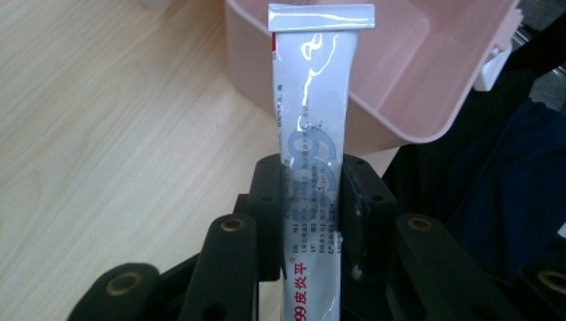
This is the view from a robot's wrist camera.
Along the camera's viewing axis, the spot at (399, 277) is 7.0 centimetres out.
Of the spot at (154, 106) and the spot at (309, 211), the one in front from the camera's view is the spot at (309, 211).
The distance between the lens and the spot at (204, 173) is 26.3 centimetres.
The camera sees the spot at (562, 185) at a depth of 33.8 centimetres.
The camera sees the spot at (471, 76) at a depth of 18.0 centimetres.
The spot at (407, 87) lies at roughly 29.1 centimetres from the camera.
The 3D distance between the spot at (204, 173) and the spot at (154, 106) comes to 7.5 centimetres.
